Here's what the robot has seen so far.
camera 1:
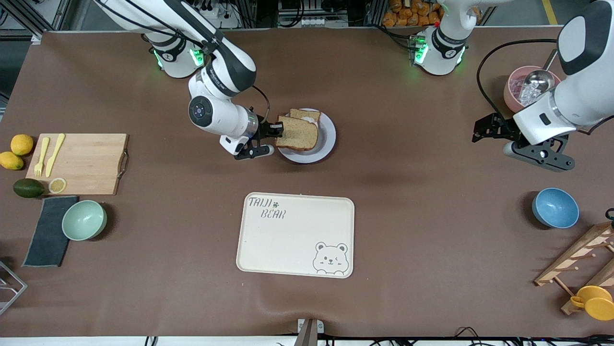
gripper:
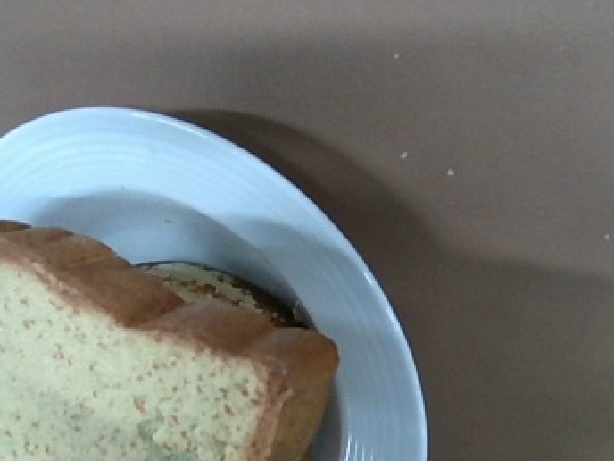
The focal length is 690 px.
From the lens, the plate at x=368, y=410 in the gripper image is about 22.7 cm away.
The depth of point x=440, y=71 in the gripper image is 21.5 cm.
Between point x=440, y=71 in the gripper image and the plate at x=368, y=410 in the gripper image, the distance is 11.0 cm.
